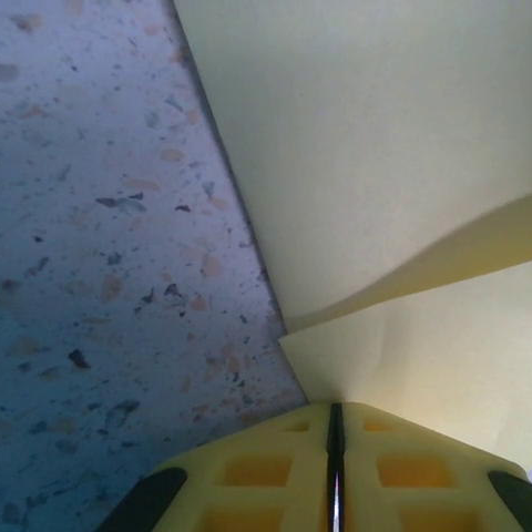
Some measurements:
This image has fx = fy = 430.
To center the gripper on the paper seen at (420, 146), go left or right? Pretty sure it's right.
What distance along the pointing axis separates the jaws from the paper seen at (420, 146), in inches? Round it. Around 1in to go.
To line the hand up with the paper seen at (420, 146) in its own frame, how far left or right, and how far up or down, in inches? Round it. It's 1in right and 2in up in the gripper's frame.
